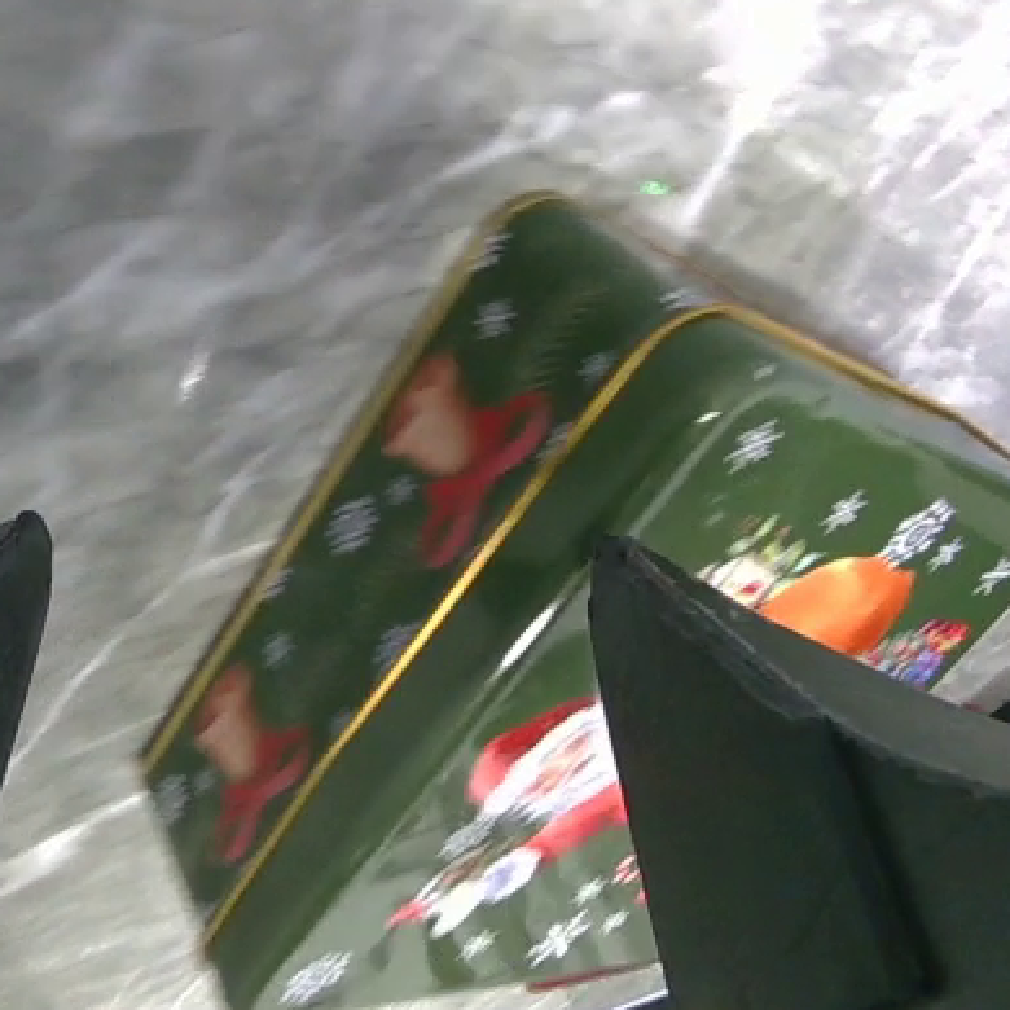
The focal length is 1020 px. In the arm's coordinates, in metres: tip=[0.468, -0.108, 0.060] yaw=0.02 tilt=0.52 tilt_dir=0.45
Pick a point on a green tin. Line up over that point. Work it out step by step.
Green tin: pixel (379, 760)
Spot straight below the gripper: (209, 386)
Offset right in the image: about 0.007 m
Offset up in the image: about -0.049 m
Image right, in the arm's axes = (cos(yaw), sin(yaw)) = (cos(0.02), sin(0.02)) = (1.000, 0.020)
Image up, in the arm's axes = (-sin(yaw), cos(yaw)) = (-0.020, 1.000)
Move = offset right * image right + offset up * image up = 0.007 * (1.000, 0.020) + (-0.049) * (-0.020, 1.000) = (0.008, -0.049) m
Goal = tip + move = (0.468, -0.108) + (0.008, -0.049) = (0.476, -0.157) m
Distance to move = sqrt(0.008^2 + (-0.049)^2) = 0.050 m
Lined up to begin with (within 0.02 m)? 0.050 >= 0.02, so no
